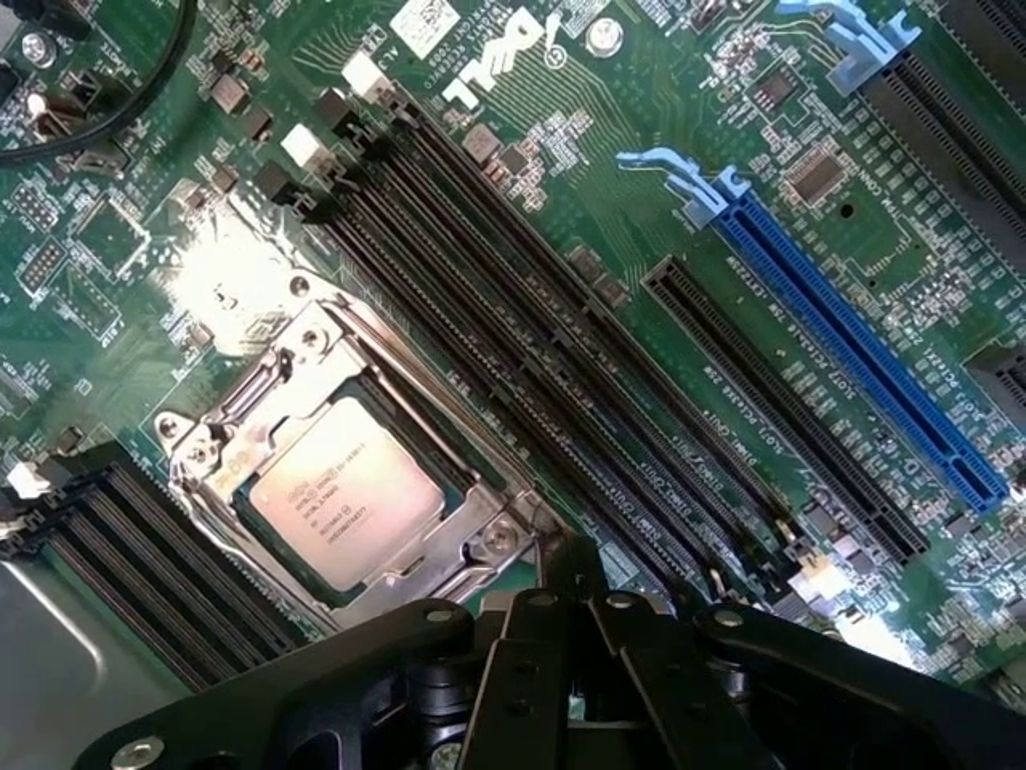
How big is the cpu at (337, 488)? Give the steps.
Physical size ≈ 3.8 cm
Endpoints: (294, 445), (399, 549)
Size in pixels = √((399 − 294)² + (549 − 445)²) = 148 px
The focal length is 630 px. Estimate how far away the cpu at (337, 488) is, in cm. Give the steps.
Distance = focal length × physical size ÷ size in pixels = 630 × 3.8 ÷ 148 = 16.2 cm
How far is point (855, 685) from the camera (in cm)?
8.5
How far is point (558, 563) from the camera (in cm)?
14.0
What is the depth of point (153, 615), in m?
0.183
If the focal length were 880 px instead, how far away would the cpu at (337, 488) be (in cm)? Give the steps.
Distance = focal length × physical size ÷ size in pixels = 880 × 3.8 ÷ 148 = 22.6 cm
